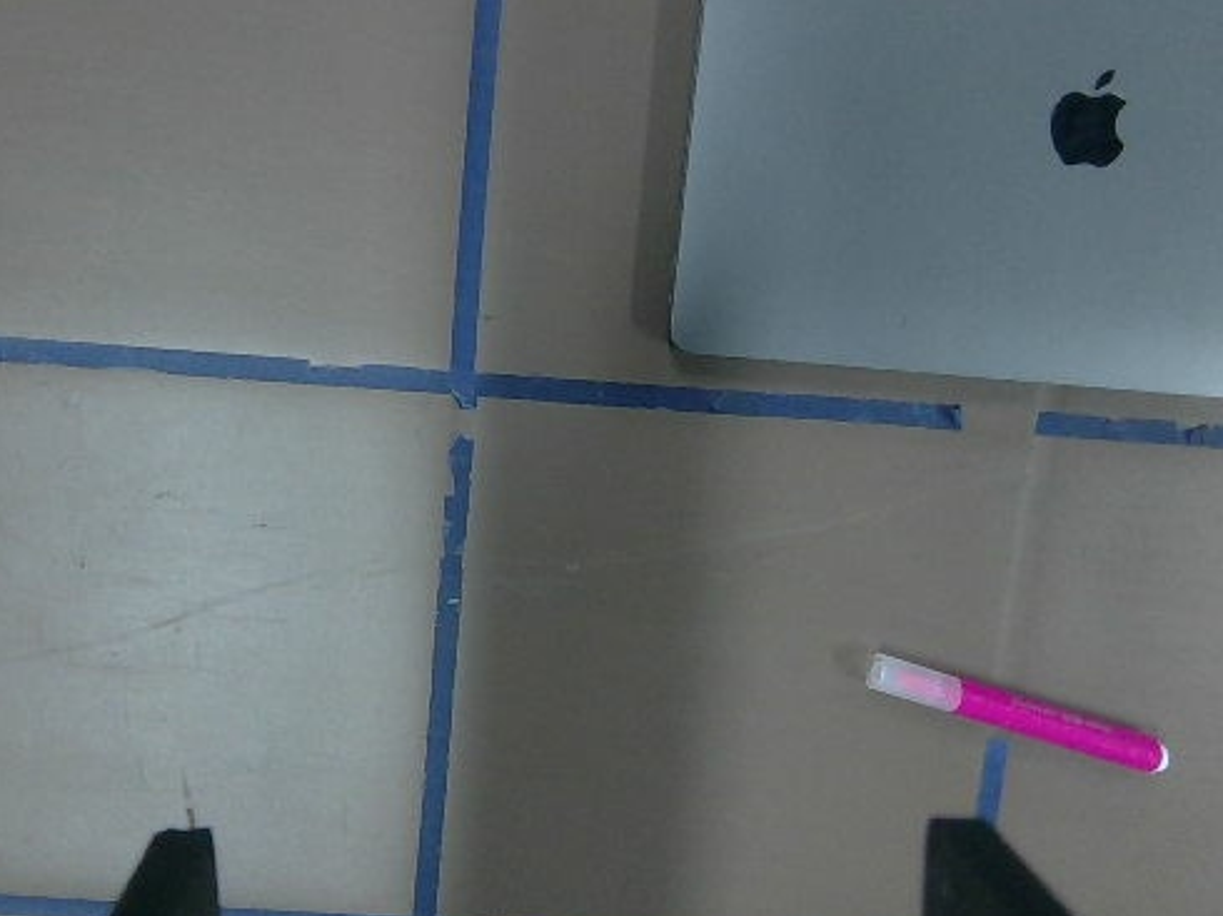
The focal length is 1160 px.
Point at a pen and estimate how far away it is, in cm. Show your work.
Position in the image: (1017, 712)
Edges: (868, 667), (1168, 760)
Apparent size = sqrt((1168 - 868)^2 + (760 - 667)^2) = 314 px
Actual size: about 13.7 cm
Distance = focal length * actual size / apparent size = 1160 * 13.7 / 314 = 50.6 cm
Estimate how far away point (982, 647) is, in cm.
49.3
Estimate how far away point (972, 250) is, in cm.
46.2
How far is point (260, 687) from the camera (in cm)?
48.9
